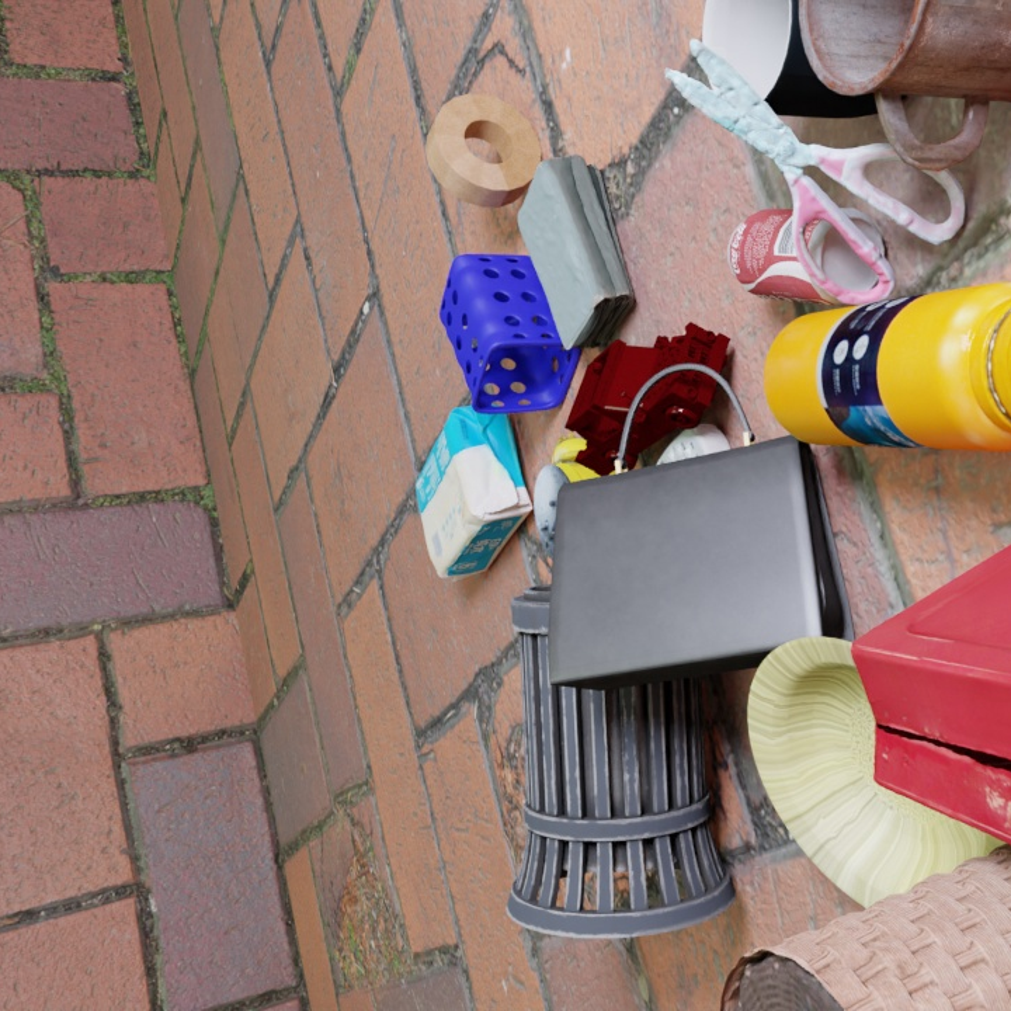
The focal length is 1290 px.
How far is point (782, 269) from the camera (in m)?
0.725
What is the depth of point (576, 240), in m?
0.984
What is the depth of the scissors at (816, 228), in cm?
65.4
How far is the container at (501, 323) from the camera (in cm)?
110.7
